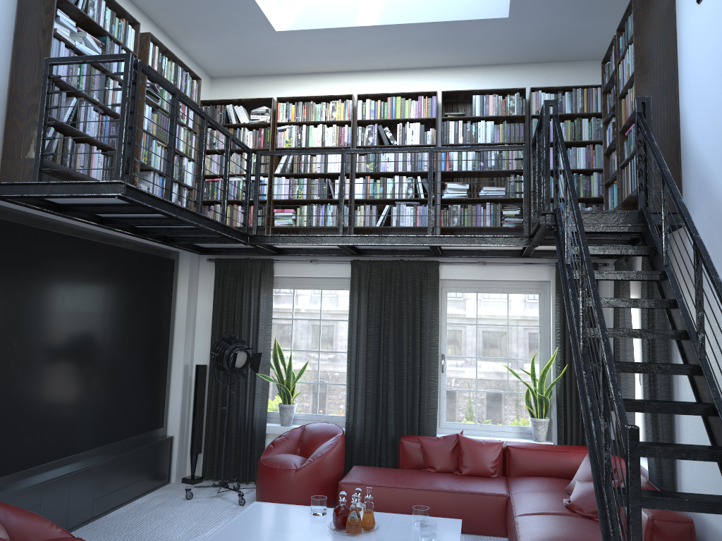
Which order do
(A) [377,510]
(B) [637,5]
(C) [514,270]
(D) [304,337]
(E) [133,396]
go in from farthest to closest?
1. (D) [304,337]
2. (C) [514,270]
3. (E) [133,396]
4. (A) [377,510]
5. (B) [637,5]

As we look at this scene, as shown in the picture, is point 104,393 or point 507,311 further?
point 507,311

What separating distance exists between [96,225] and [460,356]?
3.76 metres

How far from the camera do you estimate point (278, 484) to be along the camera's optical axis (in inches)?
221

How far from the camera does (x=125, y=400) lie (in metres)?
5.80

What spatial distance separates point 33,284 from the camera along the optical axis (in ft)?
15.1

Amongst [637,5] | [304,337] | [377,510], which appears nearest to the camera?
[637,5]

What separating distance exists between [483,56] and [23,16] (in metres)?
4.28

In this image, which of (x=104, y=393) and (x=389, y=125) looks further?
(x=389, y=125)

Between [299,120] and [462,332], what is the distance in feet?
9.42

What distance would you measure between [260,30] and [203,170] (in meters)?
1.90

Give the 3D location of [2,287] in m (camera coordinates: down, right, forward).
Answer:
(0.29, -2.47, 4.30)

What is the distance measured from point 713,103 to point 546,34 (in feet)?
8.38

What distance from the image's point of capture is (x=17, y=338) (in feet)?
14.6

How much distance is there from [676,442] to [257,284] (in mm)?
4216

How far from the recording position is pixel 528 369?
641cm

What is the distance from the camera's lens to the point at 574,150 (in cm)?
621

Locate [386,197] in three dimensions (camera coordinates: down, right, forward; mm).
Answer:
(-499, 268, 6510)

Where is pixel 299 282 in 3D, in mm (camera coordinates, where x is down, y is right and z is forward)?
(409, -688, 6962)

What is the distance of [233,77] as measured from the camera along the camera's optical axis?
7.31 m

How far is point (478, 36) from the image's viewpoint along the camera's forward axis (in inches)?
241

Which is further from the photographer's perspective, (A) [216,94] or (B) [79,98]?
(A) [216,94]

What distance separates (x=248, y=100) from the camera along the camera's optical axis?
22.8ft
